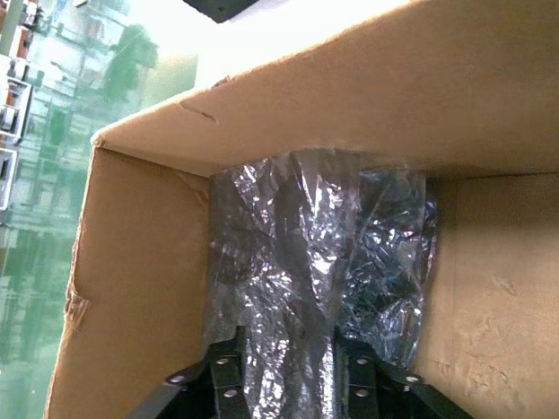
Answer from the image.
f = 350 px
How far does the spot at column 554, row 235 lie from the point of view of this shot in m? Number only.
0.187
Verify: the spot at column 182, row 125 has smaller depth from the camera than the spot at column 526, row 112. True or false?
false
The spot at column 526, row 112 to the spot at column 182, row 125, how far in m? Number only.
0.157
